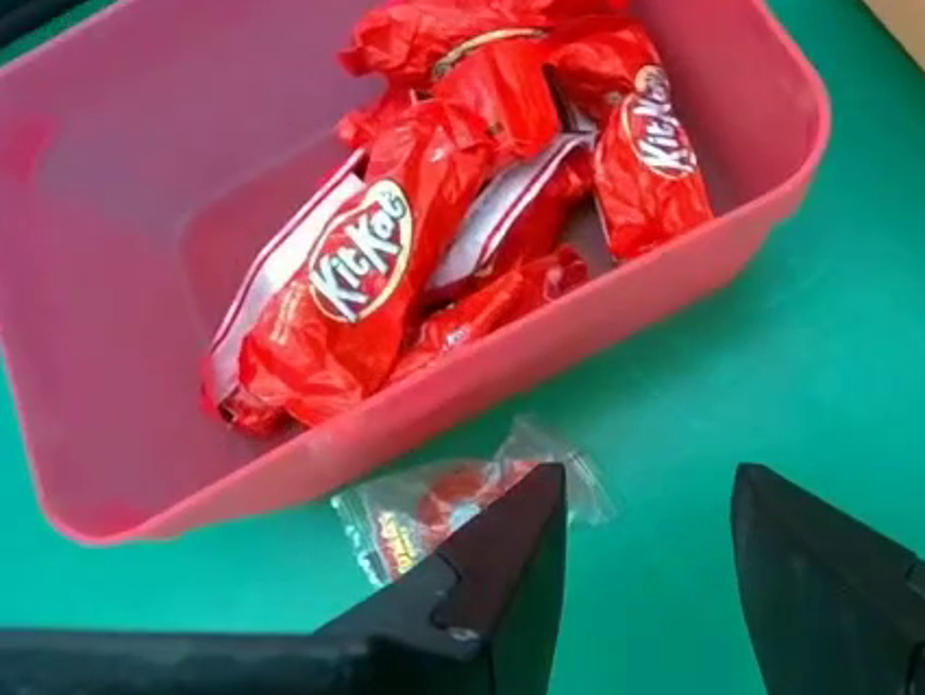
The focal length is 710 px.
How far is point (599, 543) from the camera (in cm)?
19.5
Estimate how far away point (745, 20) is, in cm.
14.9
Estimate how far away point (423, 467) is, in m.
0.200
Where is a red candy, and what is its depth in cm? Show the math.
Location: (323, 345)
Endpoints: (283, 406), (473, 119)
Size in the image = √((473 − 283)² + (406 − 119)²) = 344 px
Physical size ≈ 8.6 cm
Depth = focal length × physical size / size in the image = 710 × 8.6 / 344 = 17.8 cm
